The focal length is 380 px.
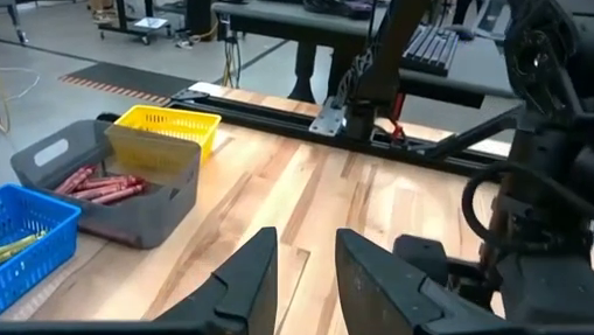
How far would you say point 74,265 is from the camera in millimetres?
397

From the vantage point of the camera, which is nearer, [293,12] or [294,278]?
[294,278]

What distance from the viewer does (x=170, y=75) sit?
128.36 inches

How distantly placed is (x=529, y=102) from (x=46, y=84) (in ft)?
11.164

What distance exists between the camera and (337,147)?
0.695m

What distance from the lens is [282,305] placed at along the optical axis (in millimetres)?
387

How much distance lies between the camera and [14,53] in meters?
3.372

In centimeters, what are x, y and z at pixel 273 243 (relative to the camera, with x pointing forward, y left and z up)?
(9.3, 0.6, -1.9)

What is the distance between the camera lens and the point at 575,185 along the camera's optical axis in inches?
9.14

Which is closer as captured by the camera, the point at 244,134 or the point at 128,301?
the point at 128,301

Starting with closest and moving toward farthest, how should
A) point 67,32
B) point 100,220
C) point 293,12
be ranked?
point 100,220 < point 293,12 < point 67,32

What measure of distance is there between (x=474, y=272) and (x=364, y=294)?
0.257 metres

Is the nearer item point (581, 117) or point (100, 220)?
point (581, 117)

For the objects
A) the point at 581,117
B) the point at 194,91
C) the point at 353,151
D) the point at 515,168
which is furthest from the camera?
the point at 194,91

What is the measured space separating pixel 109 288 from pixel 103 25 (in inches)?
178.54

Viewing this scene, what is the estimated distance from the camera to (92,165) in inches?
20.97

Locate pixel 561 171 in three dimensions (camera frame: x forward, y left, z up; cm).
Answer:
(24.8, -16.7, -0.2)

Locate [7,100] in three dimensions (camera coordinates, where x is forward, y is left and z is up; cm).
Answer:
(254.6, 205.1, 47.2)

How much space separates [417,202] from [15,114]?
2769mm

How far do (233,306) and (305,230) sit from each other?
43.5 cm

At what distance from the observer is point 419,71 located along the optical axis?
3.016 feet

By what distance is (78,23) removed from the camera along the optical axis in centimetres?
436.0

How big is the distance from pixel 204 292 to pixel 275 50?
4.092 m
